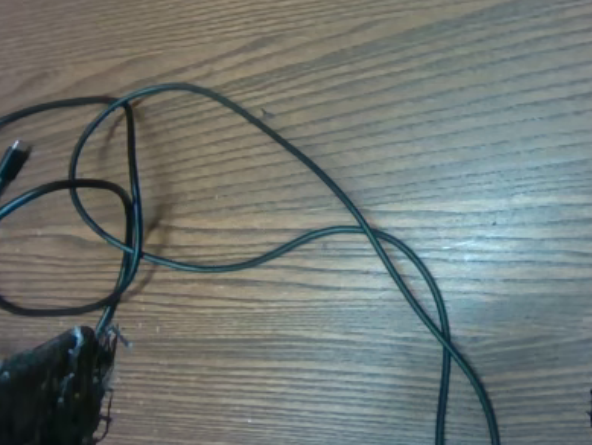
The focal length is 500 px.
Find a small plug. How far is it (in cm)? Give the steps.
Pixel: (17, 154)
Edge pixels: (3, 179), (23, 142)
Span in the image = sqrt((23 - 3)^2 + (179 - 142)^2) = 42 px
Actual span ≈ 3.0 cm
Distance = focal length * actual span / span in the image = 500 * 3.0 / 42 = 35.7 cm
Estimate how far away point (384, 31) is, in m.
0.312
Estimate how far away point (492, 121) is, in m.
0.282
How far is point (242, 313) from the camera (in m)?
0.291
